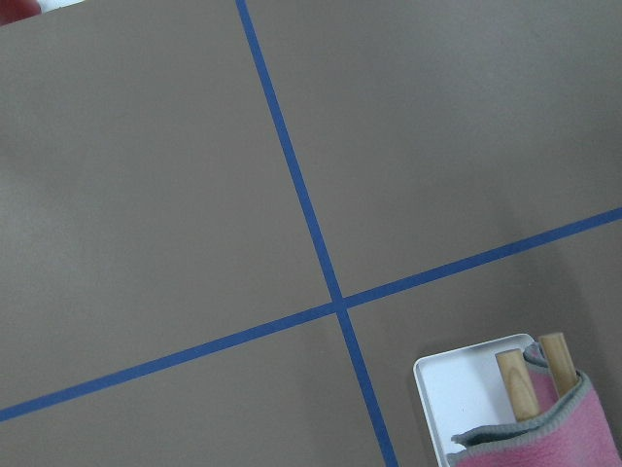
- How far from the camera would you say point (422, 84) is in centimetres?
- About 45.5 centimeters
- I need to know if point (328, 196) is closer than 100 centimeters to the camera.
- Yes
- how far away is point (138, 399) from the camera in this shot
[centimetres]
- About 39.4 centimeters
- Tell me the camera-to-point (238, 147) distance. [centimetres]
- About 44.7 centimeters
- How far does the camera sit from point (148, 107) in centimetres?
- About 46.1 centimeters
